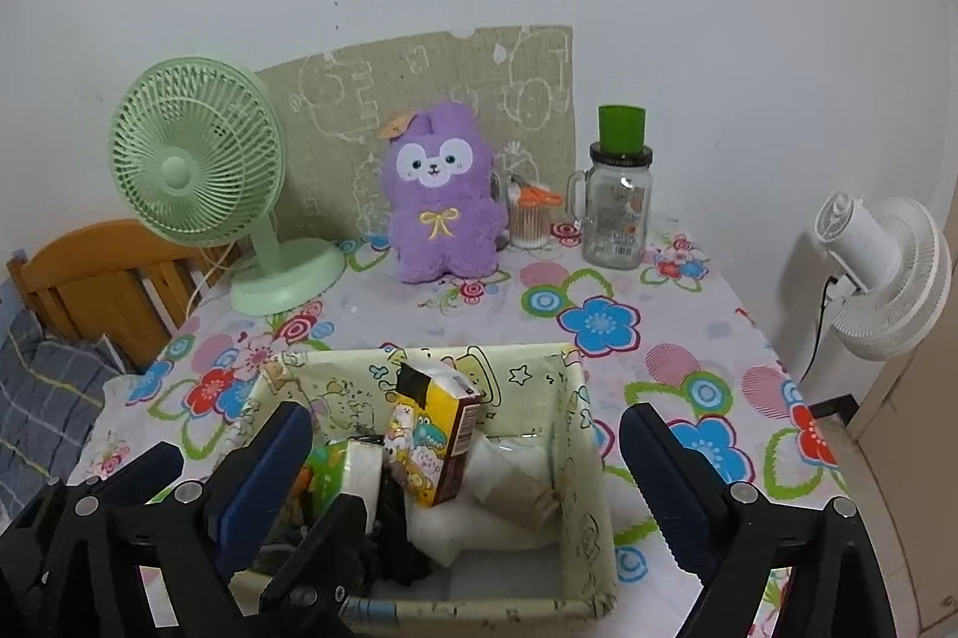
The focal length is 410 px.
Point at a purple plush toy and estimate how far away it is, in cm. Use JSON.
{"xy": [439, 196], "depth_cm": 44.3}
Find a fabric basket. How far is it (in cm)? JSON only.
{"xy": [584, 529], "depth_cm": 14.7}
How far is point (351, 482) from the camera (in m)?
0.193
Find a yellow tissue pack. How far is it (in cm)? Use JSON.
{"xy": [432, 440], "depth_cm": 19.7}
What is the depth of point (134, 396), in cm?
35.2
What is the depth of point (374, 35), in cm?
43.8
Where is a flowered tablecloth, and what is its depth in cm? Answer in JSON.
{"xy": [600, 318], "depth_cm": 39.0}
